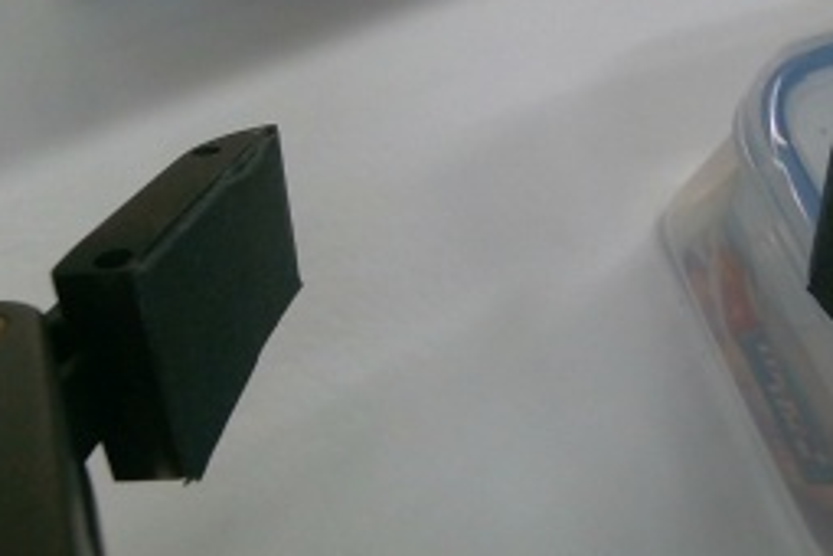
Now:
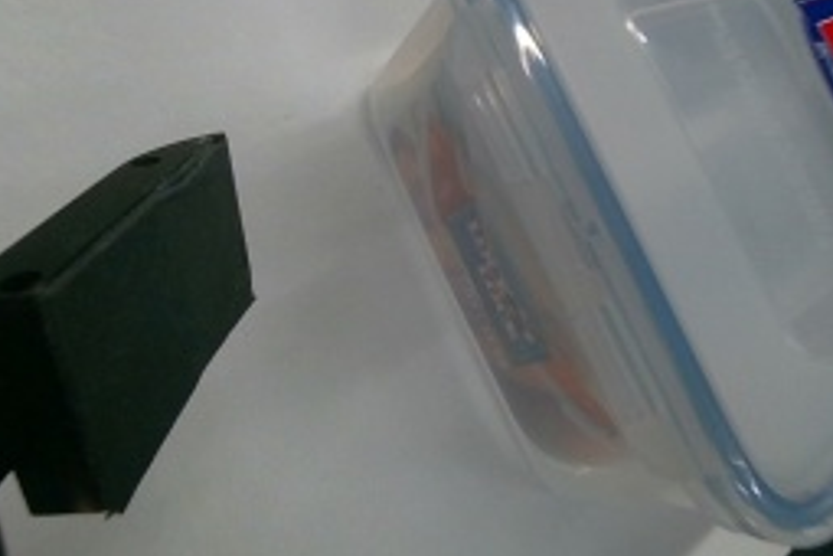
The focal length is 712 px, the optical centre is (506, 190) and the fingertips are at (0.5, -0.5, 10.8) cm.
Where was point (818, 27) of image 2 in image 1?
out of view
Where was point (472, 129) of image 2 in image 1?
[760, 267]
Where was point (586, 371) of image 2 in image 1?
out of view
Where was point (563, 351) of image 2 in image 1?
out of view
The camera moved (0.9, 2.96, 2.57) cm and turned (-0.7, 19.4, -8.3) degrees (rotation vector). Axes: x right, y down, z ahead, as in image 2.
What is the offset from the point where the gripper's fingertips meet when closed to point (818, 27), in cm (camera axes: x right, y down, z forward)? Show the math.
In image 1: out of view, so can't triangulate
Depth by eye ≈ 15.9 cm
Right of the camera = (x - centre x) * depth / focal length = (818 - 506) * 15.9 / 712 = 7.0 cm
Down from the camera = (y - centre y) * depth / focal length = (27 - 190) * 15.9 / 712 = -3.6 cm
From the fingertips = (right, down, depth) - fingertips = (7.0, -3.6, 15.9) - (0.5, -0.5, 10.8) = (6.5, -3.1, 5.1) cm
Between the fingers? no
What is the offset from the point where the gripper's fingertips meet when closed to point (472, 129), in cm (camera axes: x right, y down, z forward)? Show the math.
In image 1: (760, 267)
Lens distortion: small
Corrected for the turn = (760, 267) rotated by (0.7, -19.4, 8.3) degrees = (497, 271)
Parallax in y = 271 - 129 = 142 px
Pixels from centre = 271 - 190 = 81 px
Depth = (focal length * move down - pixels from centre * move ahead) / parallax = (712 * 2.96 - 81 * 2.57) / 142 = (2107.52 - 208.17) / 142 = 1899.35 / 142 = 13.4 cm
Right of the camera = (x - centre x) * depth / focal length = (472 - 506) * 13.4 / 712 = -0.6 cm
Down from the camera = (y - centre y) * depth / focal length = (129 - 190) * 13.4 / 712 = -1.1 cm
From the fingertips = (right, down, depth) - fingertips = (-0.6, -1.1, 13.4) - (0.5, -0.5, 10.8) = (-1.1, -0.6, 2.6) cm
Between the fingers? no
